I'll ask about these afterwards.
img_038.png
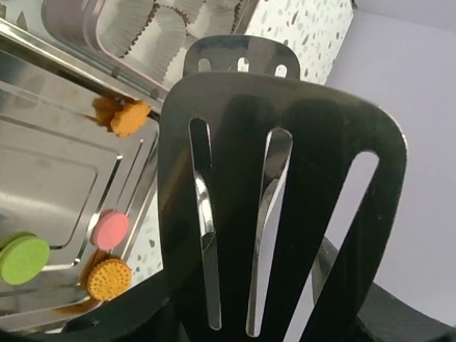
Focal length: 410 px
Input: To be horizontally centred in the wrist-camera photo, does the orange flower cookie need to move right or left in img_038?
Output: right
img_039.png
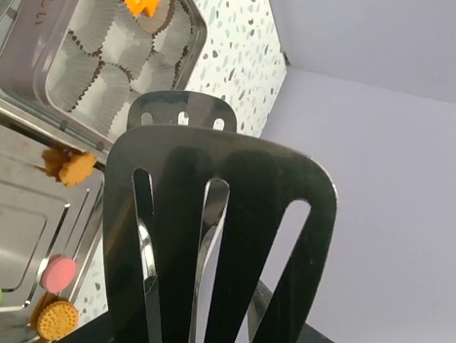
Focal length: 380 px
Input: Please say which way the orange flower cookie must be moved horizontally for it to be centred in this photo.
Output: right
